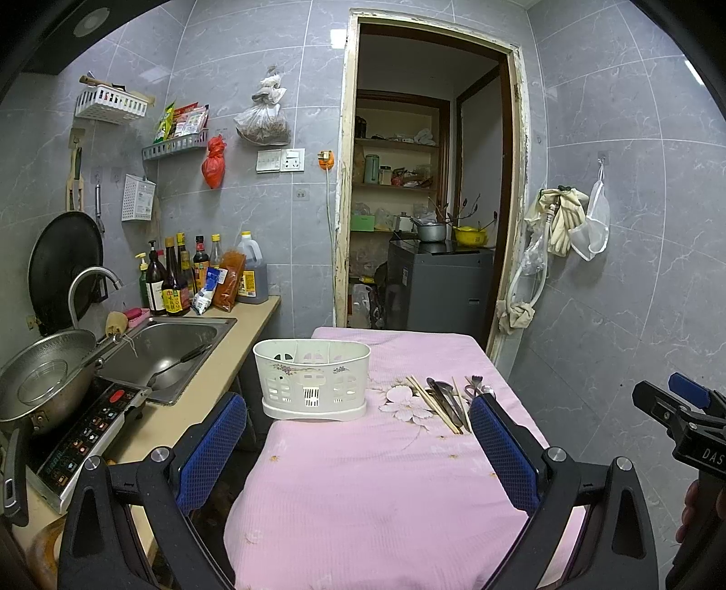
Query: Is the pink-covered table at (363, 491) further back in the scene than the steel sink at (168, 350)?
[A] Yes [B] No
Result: [B]
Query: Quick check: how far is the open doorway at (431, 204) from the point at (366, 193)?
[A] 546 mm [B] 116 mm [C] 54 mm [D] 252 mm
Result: [A]
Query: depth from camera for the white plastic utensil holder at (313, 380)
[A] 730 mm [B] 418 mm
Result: [B]
